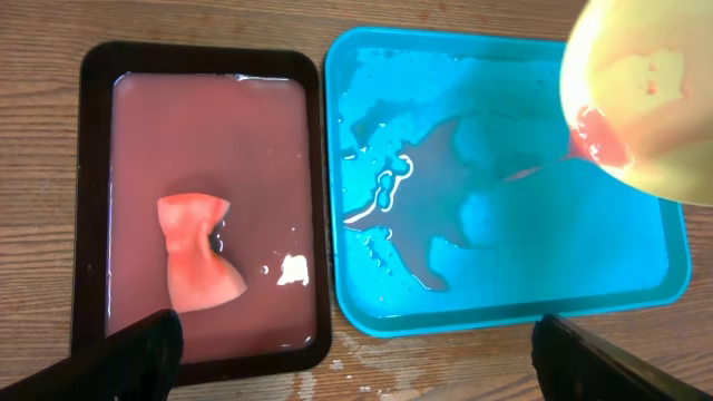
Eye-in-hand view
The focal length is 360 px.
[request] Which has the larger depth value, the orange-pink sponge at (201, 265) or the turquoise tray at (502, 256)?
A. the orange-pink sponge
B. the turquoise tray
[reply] B
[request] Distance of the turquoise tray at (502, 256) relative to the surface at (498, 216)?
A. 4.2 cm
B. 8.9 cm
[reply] A
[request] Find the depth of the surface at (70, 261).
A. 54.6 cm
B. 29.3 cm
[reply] B
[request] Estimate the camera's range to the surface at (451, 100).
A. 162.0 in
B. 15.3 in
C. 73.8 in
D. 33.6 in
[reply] B
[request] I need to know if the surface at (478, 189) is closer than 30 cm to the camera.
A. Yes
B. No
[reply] B
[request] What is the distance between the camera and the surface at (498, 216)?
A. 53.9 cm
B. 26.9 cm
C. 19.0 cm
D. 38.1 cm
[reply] D
